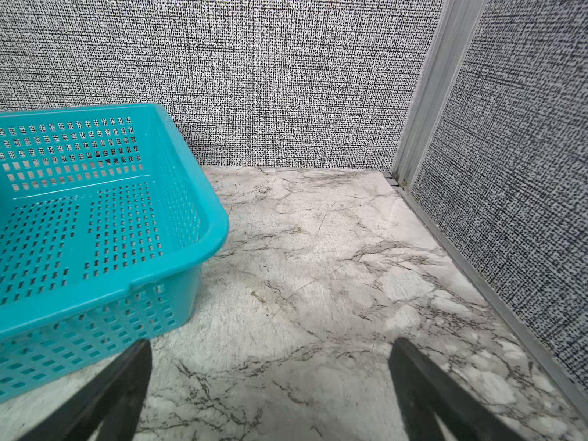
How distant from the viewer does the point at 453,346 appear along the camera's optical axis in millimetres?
226

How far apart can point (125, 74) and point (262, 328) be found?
1.462 ft

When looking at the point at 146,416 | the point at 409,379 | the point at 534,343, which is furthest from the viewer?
the point at 534,343

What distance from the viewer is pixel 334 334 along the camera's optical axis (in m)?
0.221

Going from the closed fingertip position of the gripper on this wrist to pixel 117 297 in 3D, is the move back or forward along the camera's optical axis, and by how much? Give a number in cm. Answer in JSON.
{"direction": "forward", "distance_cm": 2.4}

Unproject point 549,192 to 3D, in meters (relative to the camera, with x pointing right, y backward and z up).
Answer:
(0.269, -0.286, 0.028)

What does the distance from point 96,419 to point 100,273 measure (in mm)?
231

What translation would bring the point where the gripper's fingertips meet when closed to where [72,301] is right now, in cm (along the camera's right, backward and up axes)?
(-10.0, -1.6, 1.1)

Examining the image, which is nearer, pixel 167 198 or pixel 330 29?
pixel 167 198

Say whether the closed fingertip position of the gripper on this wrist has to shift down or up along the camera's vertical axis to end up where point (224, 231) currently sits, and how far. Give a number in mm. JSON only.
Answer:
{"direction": "up", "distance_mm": 42}

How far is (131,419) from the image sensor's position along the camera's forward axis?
80mm

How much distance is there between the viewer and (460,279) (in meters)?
0.289

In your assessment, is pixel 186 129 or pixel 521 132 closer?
pixel 521 132

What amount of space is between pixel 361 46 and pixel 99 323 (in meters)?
0.479

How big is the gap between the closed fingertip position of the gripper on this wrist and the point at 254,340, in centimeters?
12.5

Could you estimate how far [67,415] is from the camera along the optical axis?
0.058 meters

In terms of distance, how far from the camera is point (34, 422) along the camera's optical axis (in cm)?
15.0

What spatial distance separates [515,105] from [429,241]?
180mm

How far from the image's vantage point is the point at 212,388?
0.179m

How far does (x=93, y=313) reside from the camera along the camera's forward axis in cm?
14.3

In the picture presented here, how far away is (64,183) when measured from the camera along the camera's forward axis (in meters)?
0.330

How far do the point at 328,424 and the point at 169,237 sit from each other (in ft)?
0.777

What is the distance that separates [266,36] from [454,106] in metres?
0.313

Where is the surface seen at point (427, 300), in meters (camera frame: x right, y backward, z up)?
(0.132, -0.262, -0.074)

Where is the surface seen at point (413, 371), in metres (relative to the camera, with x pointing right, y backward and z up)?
(0.039, -0.087, -0.047)

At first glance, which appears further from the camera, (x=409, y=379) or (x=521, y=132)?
(x=521, y=132)

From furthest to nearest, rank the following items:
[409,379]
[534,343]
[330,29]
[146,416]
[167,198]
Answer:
1. [330,29]
2. [167,198]
3. [534,343]
4. [146,416]
5. [409,379]
